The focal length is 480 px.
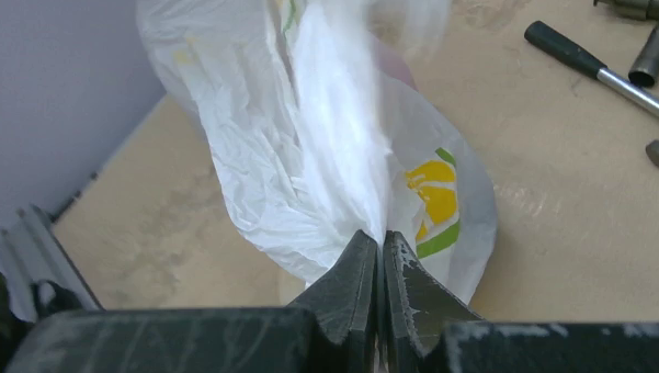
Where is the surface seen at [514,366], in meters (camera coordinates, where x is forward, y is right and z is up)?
(0.031, 0.012, -0.012)

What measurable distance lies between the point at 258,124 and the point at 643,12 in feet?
1.00

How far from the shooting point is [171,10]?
0.779ft

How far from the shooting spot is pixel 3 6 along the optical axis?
1.863 ft

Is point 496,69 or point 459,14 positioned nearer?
point 496,69

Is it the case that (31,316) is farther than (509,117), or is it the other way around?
(31,316)

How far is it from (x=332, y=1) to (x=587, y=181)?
8.64 inches

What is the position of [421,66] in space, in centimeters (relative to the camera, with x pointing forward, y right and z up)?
(42.9, 8.5, 11.1)

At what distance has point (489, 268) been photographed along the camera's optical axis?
0.31 m

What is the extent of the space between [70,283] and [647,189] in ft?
1.76

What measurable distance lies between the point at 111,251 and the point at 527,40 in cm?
46.2

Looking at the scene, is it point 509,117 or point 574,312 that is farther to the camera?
point 509,117

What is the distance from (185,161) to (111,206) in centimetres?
10.7

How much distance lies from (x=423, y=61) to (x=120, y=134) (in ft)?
1.51

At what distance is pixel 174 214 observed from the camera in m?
0.51

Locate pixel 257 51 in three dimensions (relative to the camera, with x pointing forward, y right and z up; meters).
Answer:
(0.215, -0.032, 0.060)

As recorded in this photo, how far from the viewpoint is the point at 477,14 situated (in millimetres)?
426

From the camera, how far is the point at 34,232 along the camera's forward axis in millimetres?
625

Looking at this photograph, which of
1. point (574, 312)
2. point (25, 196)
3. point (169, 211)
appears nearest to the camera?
point (574, 312)

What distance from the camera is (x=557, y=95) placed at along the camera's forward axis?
1.114 feet

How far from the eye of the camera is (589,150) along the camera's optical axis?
1.006 feet

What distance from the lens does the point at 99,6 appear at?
622 millimetres

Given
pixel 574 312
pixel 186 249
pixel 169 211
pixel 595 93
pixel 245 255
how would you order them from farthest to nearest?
pixel 169 211 > pixel 186 249 > pixel 245 255 > pixel 595 93 > pixel 574 312
